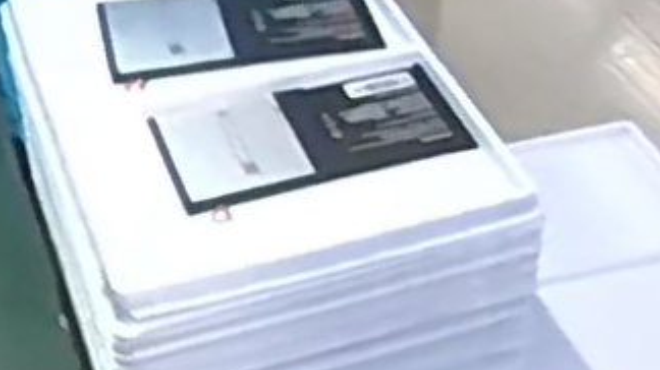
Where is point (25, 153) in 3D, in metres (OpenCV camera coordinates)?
(-0.171, -0.018, 0.759)

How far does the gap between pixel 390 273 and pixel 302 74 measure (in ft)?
0.532

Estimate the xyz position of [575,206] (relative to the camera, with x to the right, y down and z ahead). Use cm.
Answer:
(19.9, 1.7, 107.1)

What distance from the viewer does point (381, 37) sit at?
2.809 feet

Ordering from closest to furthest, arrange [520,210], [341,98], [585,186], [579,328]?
[520,210]
[341,98]
[579,328]
[585,186]

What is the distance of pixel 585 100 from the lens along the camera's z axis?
222.1 cm

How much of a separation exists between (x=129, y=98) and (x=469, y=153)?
20.9 centimetres

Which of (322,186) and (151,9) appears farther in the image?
(151,9)

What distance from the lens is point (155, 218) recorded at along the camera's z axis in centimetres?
72.8

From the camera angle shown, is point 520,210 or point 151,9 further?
point 151,9

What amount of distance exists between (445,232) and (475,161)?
0.059 metres

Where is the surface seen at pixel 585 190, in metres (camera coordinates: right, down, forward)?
(0.208, 0.004, 1.074)

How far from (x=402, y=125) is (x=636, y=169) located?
1.147 ft

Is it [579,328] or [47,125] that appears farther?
[579,328]

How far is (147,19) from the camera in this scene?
2.867 feet

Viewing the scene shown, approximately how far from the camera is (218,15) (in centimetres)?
87.8

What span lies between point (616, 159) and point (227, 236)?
473 mm

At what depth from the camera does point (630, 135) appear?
3.589 feet

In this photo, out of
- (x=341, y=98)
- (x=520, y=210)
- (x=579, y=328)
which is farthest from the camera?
(x=579, y=328)

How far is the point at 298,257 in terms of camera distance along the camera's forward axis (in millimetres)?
696

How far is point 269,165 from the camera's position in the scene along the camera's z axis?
0.752 meters

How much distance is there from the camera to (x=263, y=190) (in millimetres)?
741

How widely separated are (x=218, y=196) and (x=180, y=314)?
80 millimetres
